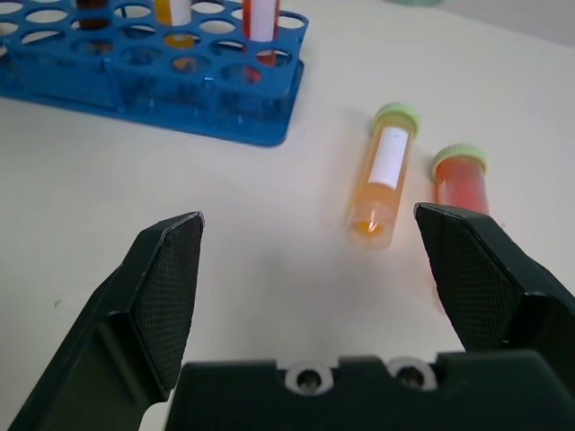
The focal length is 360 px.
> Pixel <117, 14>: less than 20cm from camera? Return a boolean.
False
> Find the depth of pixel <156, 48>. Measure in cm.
25.6cm.
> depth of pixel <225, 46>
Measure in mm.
274mm.
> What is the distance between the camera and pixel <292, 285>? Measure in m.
0.196m.
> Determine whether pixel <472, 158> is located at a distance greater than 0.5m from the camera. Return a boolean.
False
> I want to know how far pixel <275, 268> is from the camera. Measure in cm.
20.2cm.
